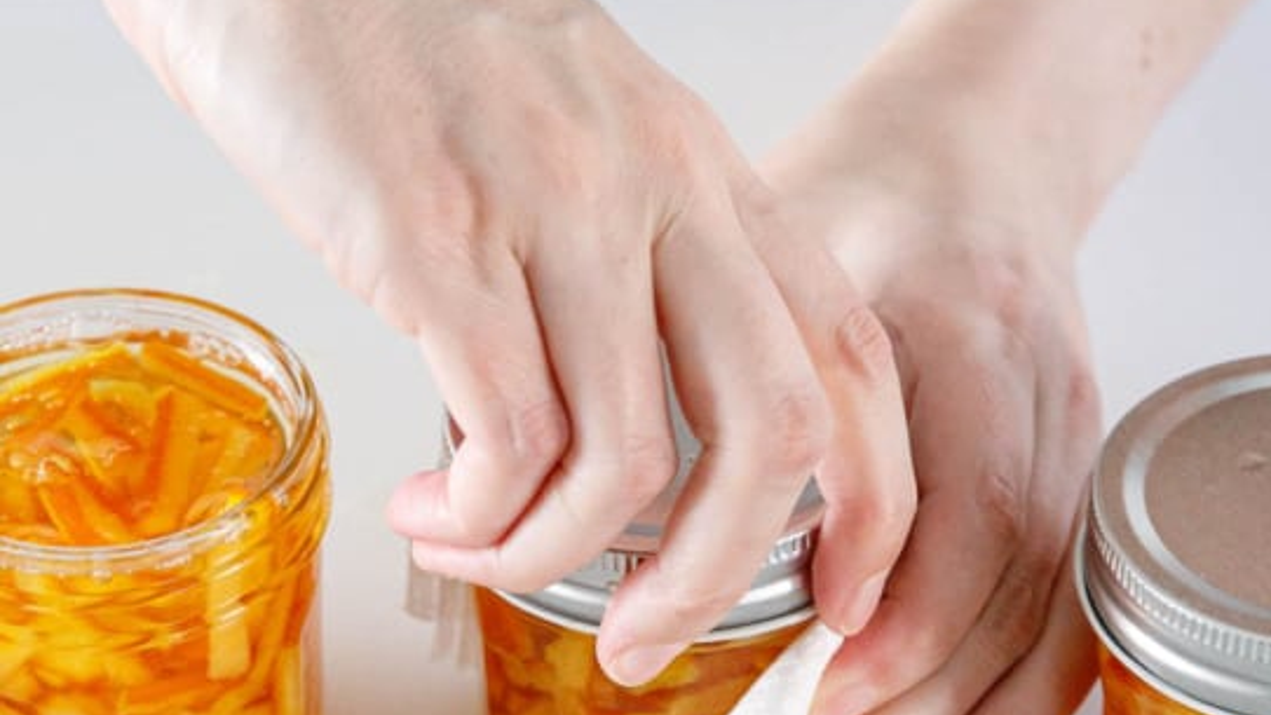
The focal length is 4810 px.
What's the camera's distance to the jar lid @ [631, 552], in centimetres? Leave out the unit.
92.3
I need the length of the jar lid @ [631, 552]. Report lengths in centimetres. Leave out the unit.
8.0
